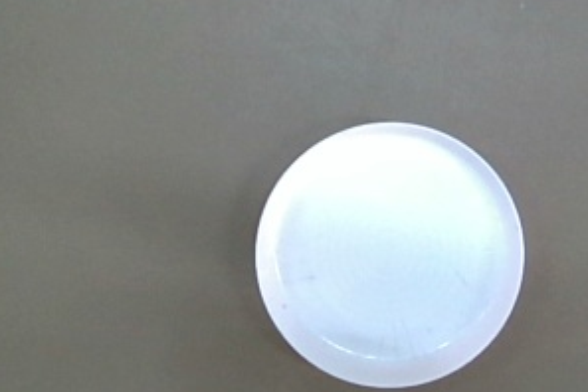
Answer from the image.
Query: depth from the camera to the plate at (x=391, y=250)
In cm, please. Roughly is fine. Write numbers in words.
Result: fifty-four centimetres
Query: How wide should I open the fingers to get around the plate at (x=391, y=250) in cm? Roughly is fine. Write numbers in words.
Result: nineteen centimetres
